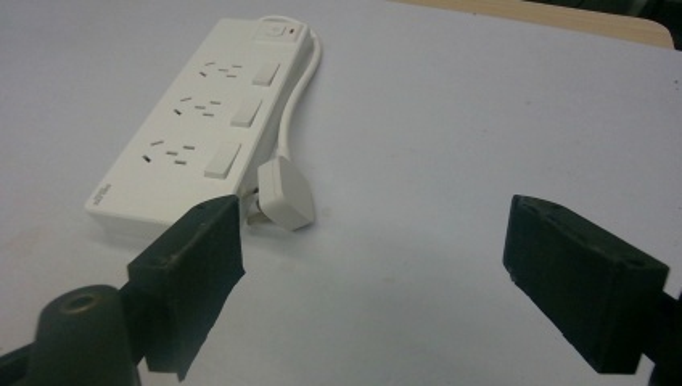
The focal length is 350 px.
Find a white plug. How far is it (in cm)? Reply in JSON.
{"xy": [285, 197], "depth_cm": 18.9}
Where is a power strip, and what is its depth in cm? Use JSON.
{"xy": [200, 147], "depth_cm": 22.4}
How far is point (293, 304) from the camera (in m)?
0.19
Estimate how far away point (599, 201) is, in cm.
22.0
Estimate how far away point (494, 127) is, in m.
0.26
